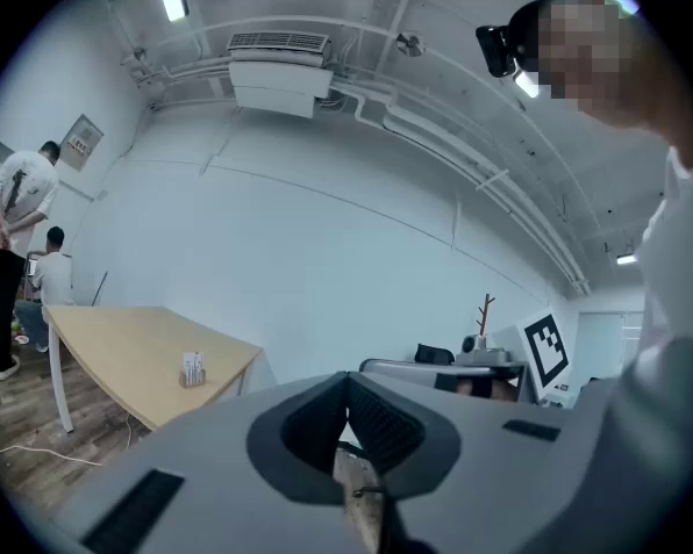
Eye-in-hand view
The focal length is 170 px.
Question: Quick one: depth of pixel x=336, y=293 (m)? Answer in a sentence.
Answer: Pixel x=336, y=293 sits 1.270 m from the camera.

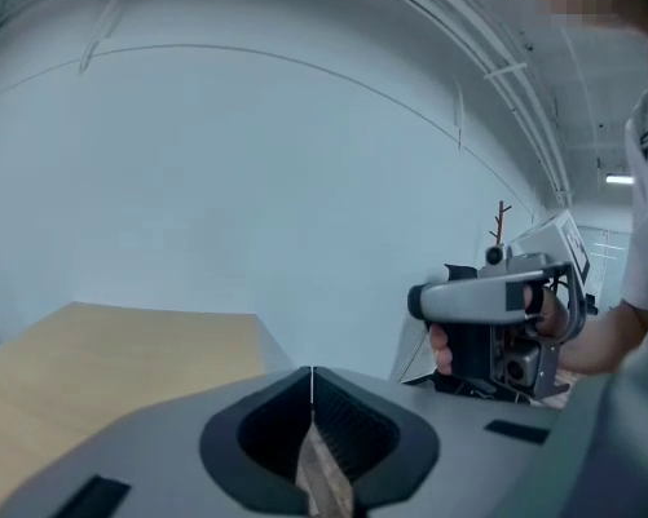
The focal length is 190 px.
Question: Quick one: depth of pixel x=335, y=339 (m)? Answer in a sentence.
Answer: Pixel x=335, y=339 sits 1.066 m from the camera.

